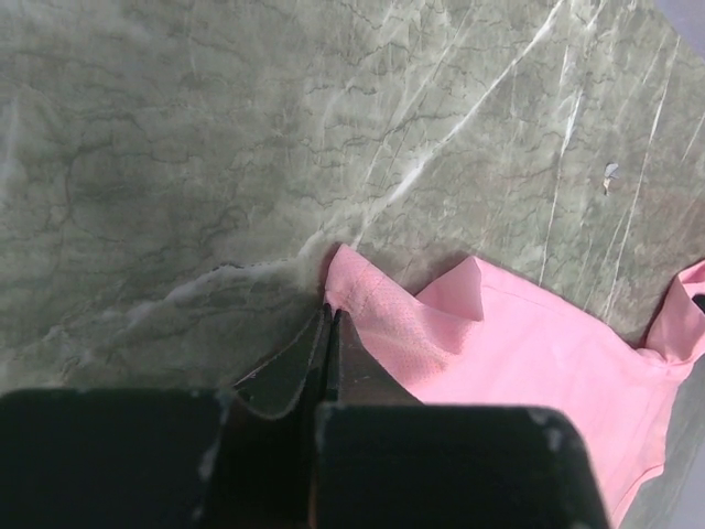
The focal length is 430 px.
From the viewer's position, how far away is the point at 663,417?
44.9 centimetres

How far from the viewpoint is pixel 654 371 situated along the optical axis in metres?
0.36

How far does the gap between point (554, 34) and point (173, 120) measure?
167 mm

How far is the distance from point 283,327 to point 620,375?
0.31m

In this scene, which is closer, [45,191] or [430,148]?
[45,191]

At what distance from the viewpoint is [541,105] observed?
193mm

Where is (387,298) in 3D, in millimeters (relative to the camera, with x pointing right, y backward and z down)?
(13, -159, 11)

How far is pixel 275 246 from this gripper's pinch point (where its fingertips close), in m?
0.03

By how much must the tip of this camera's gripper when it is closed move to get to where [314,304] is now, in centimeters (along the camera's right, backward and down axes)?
(-0.7, 0.0, -0.5)

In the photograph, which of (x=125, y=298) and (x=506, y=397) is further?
(x=506, y=397)

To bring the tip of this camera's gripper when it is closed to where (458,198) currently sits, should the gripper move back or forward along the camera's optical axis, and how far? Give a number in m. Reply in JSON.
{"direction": "forward", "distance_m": 0.029}

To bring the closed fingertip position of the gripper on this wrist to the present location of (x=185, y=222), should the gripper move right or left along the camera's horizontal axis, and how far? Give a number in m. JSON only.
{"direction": "left", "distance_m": 0.039}

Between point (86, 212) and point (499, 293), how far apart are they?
17.6 cm

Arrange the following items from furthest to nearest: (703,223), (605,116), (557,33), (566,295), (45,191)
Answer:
(703,223), (566,295), (605,116), (557,33), (45,191)

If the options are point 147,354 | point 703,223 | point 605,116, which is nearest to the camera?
point 147,354

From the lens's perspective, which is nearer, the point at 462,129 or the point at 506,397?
the point at 462,129

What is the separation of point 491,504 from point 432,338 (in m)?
0.14

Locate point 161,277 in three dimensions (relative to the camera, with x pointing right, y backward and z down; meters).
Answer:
(-0.051, -0.117, 0.003)

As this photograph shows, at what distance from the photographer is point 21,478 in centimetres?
3.0

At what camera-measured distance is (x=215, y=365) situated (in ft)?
0.44

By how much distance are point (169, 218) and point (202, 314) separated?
0.098 ft

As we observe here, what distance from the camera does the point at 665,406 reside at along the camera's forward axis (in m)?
0.44

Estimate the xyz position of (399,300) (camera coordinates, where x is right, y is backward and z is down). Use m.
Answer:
(0.018, -0.162, 0.012)

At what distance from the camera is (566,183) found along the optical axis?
0.22 m

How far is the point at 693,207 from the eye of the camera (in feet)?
1.15

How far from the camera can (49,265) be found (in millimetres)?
101

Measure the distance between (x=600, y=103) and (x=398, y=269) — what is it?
0.495 ft
